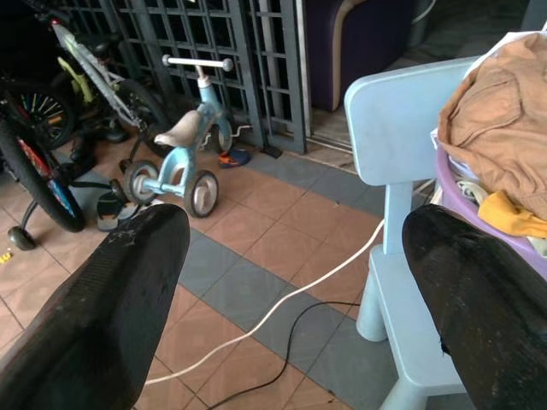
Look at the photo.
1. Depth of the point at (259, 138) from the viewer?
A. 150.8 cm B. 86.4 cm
A.
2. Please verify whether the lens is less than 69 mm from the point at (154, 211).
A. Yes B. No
B.
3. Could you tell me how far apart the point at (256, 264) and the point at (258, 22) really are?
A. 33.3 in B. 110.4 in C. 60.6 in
A.
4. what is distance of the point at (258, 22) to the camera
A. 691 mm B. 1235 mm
B.
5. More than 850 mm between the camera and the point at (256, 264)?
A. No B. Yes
B.
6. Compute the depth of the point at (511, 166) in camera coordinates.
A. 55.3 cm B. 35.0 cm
B.
